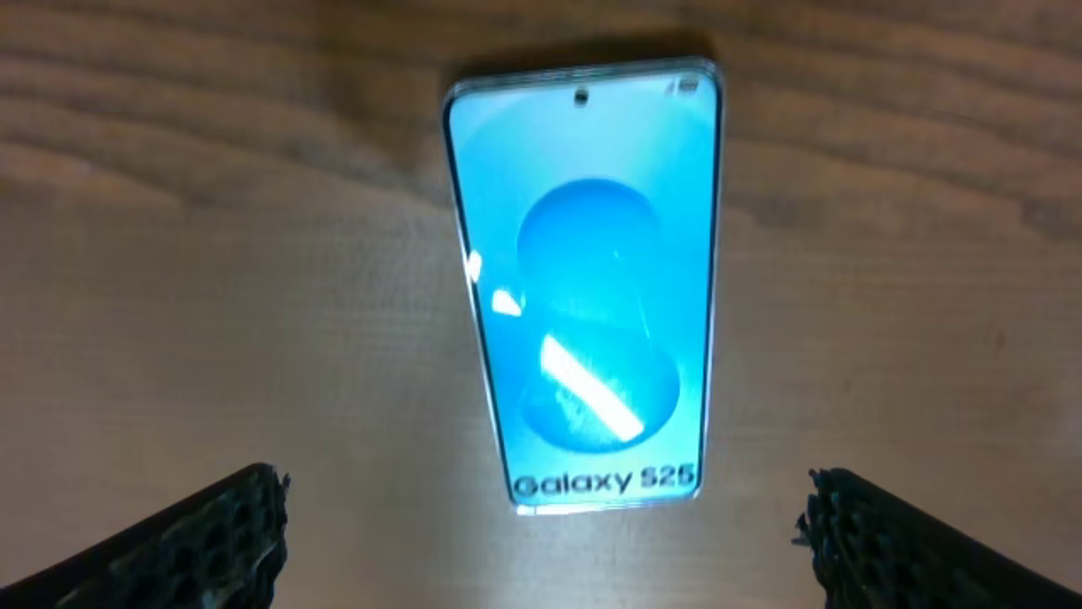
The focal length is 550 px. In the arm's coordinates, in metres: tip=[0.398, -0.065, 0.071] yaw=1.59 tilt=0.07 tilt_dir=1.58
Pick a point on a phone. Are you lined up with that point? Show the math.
Phone: pixel (584, 144)
Going straight down, the gripper lands at: (526, 313)
Offset right in the image ≈ 0.015 m
Offset up in the image ≈ 0.049 m
Image right, in the arm's axes = (cos(yaw), sin(yaw)) = (cos(1.59), sin(1.59)) = (-0.019, 1.000)
Image up, in the arm's axes = (-sin(yaw), cos(yaw)) = (-1.000, -0.019)
Move = offset right × image right + offset up × image up = 0.015 × (-0.019, 1.000) + 0.049 × (-1.000, -0.019) = (-0.049, 0.014) m
New position = tip + move = (0.398, -0.065) + (-0.049, 0.014) = (0.349, -0.051) m
Distance to move = √((-0.049)² + 0.014²) = 0.051 m
Lined up (within 0.02 m)? 0.051 ≥ 0.02, so no
